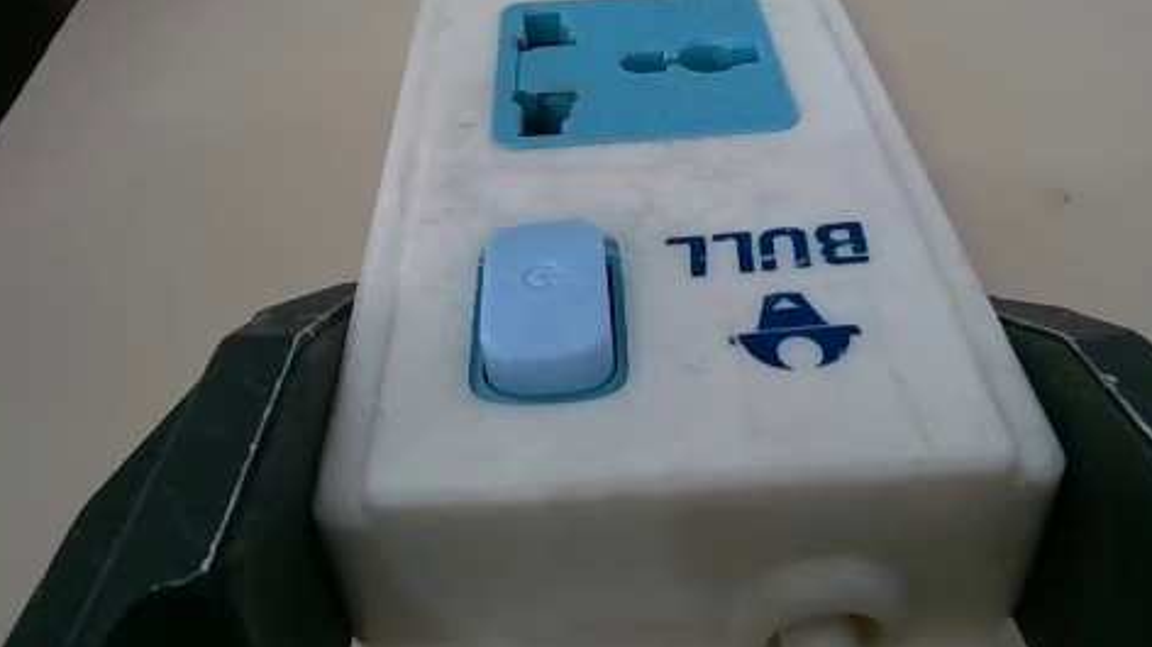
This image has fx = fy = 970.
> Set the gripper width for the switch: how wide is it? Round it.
1 cm
